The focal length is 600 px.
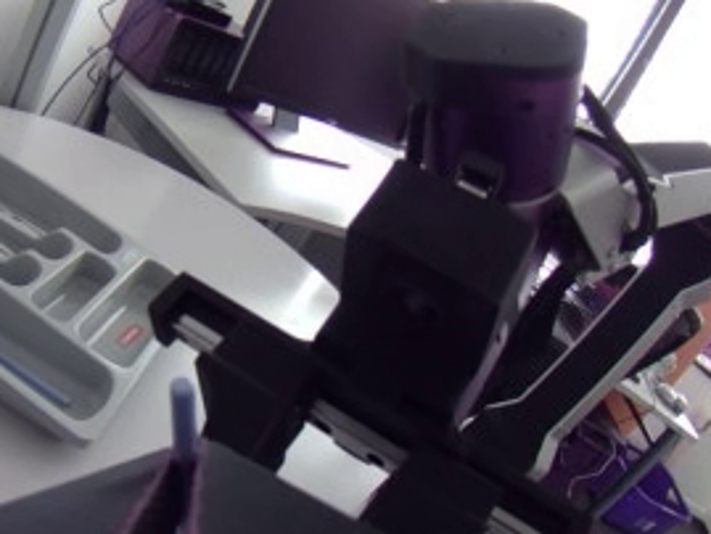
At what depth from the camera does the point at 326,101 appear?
1465 mm

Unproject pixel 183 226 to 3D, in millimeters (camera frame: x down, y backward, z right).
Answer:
(-60, -825, -242)

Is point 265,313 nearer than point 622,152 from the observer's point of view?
No

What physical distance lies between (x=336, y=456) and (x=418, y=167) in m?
0.496

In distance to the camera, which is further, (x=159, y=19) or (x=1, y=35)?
(x=159, y=19)

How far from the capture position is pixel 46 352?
0.450 meters

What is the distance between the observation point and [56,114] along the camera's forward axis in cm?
137.2

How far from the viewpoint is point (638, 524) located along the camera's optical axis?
8.065 ft

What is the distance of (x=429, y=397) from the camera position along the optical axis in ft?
0.566

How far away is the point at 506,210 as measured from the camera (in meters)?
0.151

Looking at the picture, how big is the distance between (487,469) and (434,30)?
0.132 meters

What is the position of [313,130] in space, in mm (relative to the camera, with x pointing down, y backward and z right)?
(-411, -1782, -118)

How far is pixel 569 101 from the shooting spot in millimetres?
173

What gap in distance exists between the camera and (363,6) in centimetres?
135.1

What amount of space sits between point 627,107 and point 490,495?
8.565 feet

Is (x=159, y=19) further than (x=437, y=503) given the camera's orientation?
Yes

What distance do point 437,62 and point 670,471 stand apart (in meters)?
3.547
